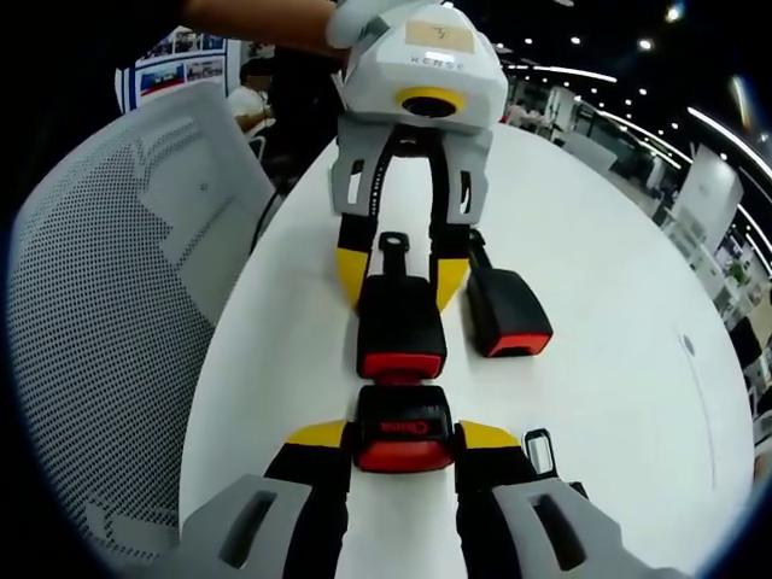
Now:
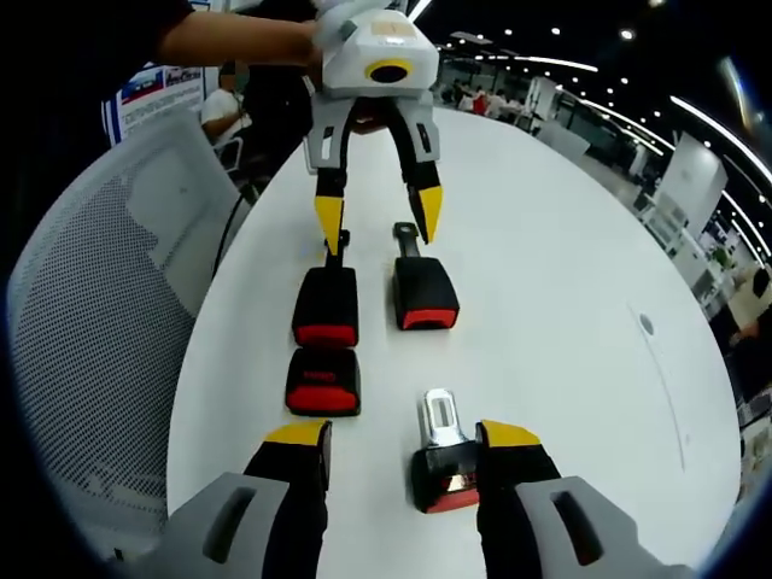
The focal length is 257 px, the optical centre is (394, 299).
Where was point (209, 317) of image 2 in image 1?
[233, 333]
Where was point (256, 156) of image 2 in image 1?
[279, 156]
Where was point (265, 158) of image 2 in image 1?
[290, 159]
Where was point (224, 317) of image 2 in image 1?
[255, 335]
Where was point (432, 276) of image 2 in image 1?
[516, 294]
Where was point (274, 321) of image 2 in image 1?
[323, 343]
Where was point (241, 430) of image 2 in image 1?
hidden
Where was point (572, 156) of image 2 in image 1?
[601, 167]
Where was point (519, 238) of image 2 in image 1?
[577, 252]
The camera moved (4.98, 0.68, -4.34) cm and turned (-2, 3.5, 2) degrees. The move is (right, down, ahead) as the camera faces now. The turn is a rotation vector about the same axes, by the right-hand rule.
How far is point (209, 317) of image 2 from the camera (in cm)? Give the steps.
Match in image 1: (233, 333)
Lens distortion: too large to triangulate
Depth ~ 20.7 cm
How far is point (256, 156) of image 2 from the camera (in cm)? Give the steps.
Match in image 1: (279, 156)
Lens distortion: too large to triangulate
Depth ~ 126.8 cm
